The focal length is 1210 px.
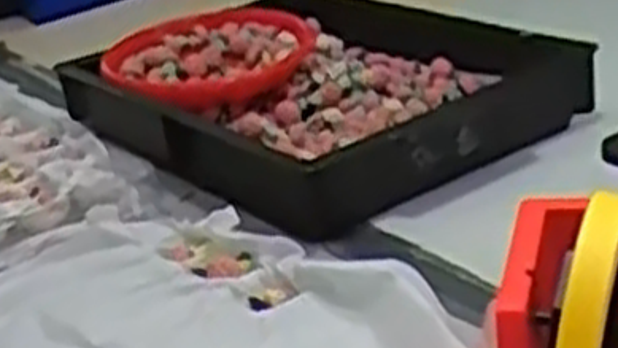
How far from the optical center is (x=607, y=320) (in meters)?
0.505

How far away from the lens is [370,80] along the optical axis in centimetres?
104.8

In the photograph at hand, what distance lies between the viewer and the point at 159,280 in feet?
2.472

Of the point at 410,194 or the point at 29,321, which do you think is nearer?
the point at 29,321

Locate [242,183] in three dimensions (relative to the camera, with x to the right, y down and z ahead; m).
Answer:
(-0.055, 0.008, 0.998)

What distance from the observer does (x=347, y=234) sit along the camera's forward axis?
2.783 feet

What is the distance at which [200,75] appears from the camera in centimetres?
104.4

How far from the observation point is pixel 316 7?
48.17 inches

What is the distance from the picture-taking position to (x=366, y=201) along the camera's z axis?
2.804ft

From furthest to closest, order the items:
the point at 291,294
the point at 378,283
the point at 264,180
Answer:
the point at 264,180
the point at 291,294
the point at 378,283

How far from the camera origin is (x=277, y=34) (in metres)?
1.088

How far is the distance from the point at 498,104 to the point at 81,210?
0.309m

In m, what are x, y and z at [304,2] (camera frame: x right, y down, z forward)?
(-0.005, -0.172, 1.234)

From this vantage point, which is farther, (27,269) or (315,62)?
(315,62)

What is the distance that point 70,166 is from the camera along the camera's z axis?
33.73 inches

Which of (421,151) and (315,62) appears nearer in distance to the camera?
(421,151)

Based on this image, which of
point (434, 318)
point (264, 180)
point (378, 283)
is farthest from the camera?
point (264, 180)

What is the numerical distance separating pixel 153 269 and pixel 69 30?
835 millimetres

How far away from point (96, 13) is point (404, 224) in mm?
844

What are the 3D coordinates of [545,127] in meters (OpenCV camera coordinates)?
(0.180, -0.035, 0.934)

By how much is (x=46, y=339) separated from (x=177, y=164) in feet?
1.010

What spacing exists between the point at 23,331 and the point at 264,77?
0.383m

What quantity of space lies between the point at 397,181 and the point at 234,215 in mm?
126
